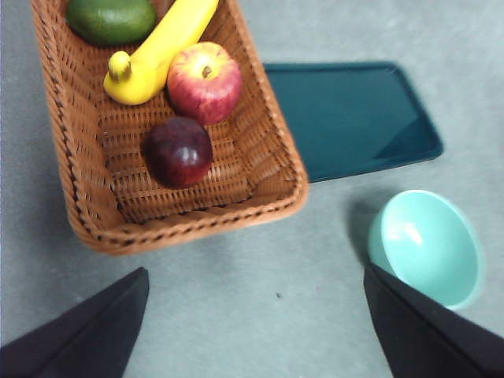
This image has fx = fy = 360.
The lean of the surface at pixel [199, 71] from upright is 81 deg.
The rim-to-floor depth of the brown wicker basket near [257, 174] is 2.1 inches.
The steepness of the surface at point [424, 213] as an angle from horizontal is 89 deg.
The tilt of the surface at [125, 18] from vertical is 53 deg.
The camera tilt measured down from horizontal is 60 deg.
